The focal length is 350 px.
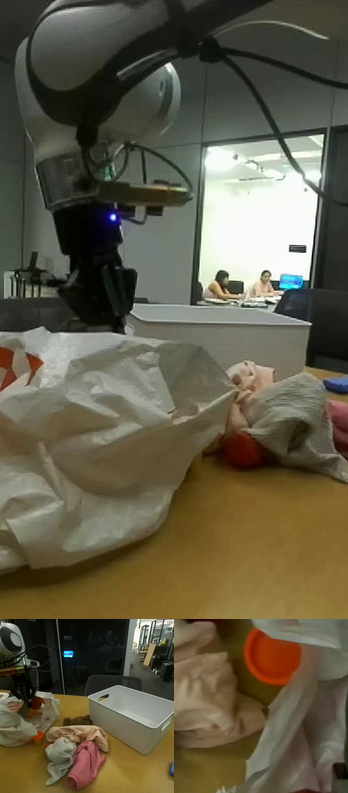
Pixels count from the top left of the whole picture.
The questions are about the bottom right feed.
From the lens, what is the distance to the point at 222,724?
30.3 cm

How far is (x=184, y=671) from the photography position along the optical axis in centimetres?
28.1

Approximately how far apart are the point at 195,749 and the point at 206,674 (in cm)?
9.9

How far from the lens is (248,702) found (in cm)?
33.0

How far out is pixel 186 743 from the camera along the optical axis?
333 millimetres

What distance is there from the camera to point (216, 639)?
0.30 m

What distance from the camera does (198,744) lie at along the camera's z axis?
334 millimetres

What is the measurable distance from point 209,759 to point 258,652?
0.13 m

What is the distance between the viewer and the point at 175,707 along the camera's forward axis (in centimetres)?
28.5

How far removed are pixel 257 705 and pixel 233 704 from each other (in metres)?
0.03

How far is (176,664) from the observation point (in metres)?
0.28

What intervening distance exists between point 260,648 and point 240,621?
0.229 feet

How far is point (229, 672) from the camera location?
30.4 centimetres

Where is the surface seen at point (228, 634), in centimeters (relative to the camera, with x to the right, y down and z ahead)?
(-3.0, -6.7, 34.6)

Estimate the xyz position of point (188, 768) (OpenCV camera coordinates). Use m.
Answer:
(-0.072, 0.064, 0.360)

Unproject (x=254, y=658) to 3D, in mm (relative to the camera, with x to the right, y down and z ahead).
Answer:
(-5, -37, 285)
